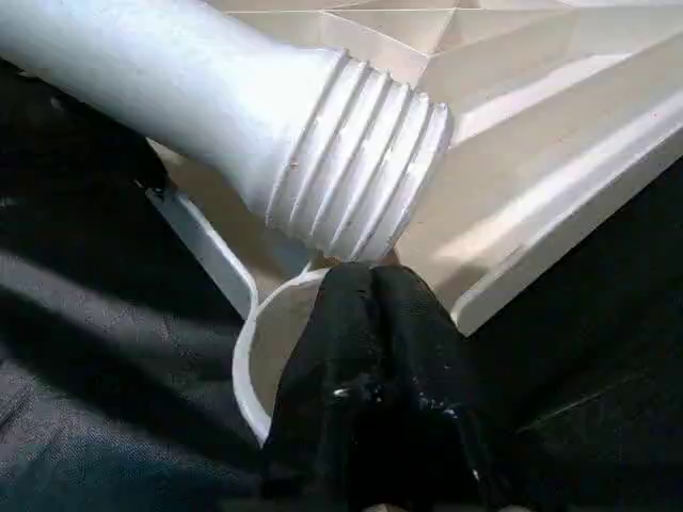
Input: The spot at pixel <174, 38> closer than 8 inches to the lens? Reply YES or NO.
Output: YES
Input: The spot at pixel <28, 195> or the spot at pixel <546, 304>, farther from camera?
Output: the spot at pixel <28, 195>
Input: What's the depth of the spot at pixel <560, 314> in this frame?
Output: approx. 7.3 inches
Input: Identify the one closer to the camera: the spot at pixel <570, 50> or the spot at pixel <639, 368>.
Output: the spot at pixel <639, 368>
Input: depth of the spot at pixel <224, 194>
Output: approx. 9.0 inches
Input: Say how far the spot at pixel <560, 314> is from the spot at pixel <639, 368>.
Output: approx. 1.4 inches
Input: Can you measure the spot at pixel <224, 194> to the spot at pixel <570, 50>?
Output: approx. 12.3 inches
